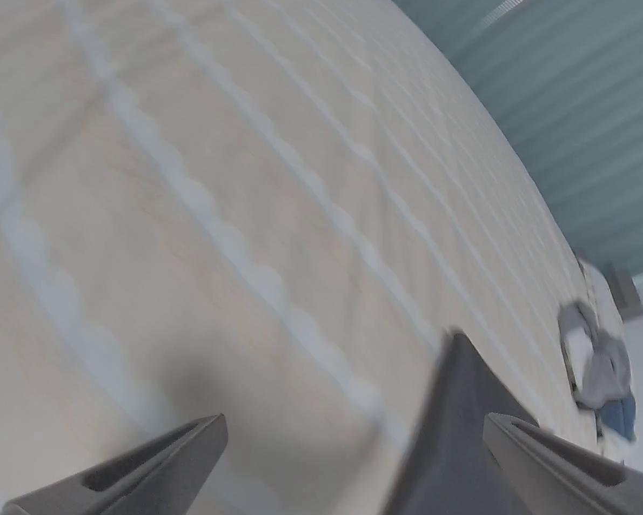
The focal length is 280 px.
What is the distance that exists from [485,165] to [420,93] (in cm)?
19.7

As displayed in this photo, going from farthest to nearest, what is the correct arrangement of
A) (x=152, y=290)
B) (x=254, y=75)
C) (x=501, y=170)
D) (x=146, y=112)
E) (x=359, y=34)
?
(x=501, y=170) > (x=359, y=34) > (x=254, y=75) > (x=146, y=112) > (x=152, y=290)

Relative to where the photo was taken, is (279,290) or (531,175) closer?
(279,290)

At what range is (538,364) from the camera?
0.299m

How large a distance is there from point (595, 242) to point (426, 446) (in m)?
1.845

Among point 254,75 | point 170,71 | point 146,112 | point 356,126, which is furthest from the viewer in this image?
point 356,126

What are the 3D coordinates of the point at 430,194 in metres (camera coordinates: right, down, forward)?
(0.115, -0.069, 0.282)

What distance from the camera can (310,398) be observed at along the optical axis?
0.124 metres

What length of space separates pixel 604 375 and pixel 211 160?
64.4 cm

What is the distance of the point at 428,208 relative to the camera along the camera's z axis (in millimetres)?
268

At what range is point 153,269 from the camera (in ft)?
0.372

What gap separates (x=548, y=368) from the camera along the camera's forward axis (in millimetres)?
317

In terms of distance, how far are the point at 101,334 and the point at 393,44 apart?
0.667 metres

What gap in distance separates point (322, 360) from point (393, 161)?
0.207 metres

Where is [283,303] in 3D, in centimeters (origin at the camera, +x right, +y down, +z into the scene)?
(-1.9, 2.3, 14.1)

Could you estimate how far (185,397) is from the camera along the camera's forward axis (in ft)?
0.317

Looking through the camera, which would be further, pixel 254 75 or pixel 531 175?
pixel 531 175

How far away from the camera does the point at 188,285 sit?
0.389 feet

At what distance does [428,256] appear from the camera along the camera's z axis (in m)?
0.232

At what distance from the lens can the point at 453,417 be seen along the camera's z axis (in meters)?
0.156

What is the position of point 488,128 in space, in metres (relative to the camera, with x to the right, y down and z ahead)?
(0.510, -0.419, 0.752)

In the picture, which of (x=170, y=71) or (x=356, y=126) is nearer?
(x=170, y=71)

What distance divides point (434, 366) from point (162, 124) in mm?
232
